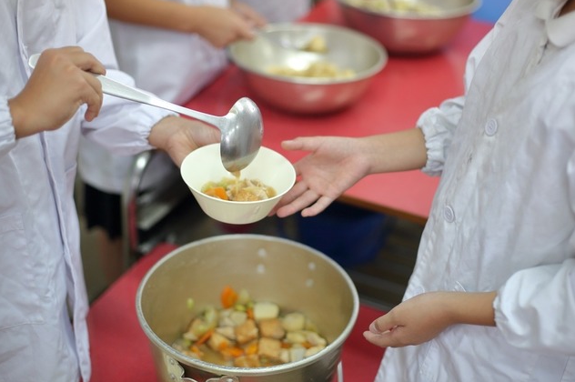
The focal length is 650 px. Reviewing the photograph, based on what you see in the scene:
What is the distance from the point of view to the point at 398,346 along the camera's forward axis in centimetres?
87

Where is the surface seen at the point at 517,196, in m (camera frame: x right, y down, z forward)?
(0.28, 0.01, 0.78)

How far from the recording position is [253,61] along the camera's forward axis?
166 centimetres

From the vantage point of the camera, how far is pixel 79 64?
0.79 metres

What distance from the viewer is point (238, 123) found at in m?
0.91

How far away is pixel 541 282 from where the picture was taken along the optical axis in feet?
2.44

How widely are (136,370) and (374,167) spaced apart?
0.50 m

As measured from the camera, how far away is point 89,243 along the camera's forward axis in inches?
89.7

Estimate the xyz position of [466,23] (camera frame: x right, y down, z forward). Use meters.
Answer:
(0.54, -0.51, 1.95)

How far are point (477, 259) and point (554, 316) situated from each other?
145 millimetres

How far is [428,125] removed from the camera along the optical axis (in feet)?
3.37

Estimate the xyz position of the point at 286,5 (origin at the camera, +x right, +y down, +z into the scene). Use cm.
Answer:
(0, -63, 217)

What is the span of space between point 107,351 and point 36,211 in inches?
11.9

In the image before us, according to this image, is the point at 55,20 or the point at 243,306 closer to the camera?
the point at 55,20

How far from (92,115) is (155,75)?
665 mm

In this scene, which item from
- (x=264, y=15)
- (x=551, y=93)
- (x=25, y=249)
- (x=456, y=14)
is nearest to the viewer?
(x=551, y=93)

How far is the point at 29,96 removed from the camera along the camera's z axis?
74 cm

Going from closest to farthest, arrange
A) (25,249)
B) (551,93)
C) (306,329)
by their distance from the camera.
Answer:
(551,93) → (25,249) → (306,329)

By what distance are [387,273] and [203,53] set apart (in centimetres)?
96

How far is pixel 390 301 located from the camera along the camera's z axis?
6.47ft

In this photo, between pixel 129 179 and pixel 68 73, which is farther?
pixel 129 179

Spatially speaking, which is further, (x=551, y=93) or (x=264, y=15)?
(x=264, y=15)

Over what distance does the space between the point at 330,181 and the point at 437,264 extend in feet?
0.72
